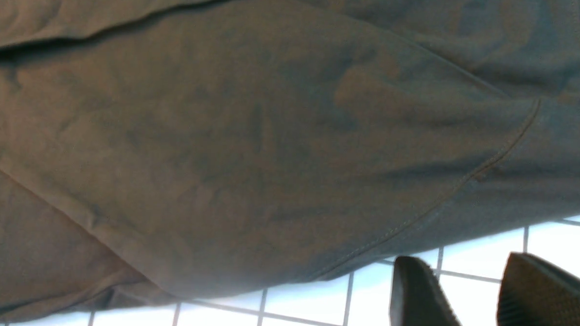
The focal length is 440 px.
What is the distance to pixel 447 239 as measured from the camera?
0.840ft

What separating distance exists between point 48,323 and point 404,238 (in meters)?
0.21

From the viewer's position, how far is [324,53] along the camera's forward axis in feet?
0.93

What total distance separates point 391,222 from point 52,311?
0.20 meters

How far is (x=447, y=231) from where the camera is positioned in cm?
25.7

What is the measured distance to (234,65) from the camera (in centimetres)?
28.3

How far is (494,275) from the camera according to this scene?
0.824 feet

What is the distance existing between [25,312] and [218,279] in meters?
0.11

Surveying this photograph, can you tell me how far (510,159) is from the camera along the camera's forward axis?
0.868 ft

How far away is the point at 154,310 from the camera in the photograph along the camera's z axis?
0.25 m

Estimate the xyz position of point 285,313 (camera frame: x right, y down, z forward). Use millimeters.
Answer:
(-2, 86, 250)

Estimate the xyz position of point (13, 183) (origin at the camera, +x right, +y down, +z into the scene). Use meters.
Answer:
(-0.165, 0.012, 0.268)

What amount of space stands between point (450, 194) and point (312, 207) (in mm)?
83

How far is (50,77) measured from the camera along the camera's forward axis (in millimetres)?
284

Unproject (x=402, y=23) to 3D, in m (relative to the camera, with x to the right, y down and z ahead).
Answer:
(0.073, -0.090, 0.285)

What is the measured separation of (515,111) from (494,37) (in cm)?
5.0

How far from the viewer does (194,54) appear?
285 millimetres

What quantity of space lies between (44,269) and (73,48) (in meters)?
0.14
